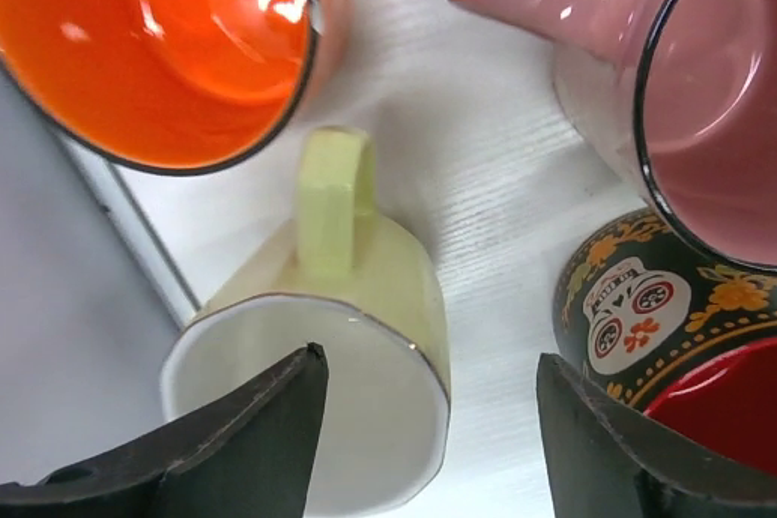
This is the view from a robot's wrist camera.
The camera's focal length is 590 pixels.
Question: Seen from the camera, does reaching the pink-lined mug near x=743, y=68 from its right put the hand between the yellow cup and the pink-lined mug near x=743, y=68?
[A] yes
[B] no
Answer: [B]

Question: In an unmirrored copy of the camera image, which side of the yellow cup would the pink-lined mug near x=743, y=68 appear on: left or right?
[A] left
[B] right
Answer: [B]

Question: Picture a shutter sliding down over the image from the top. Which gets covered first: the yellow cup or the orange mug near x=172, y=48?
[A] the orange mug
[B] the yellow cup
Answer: [A]

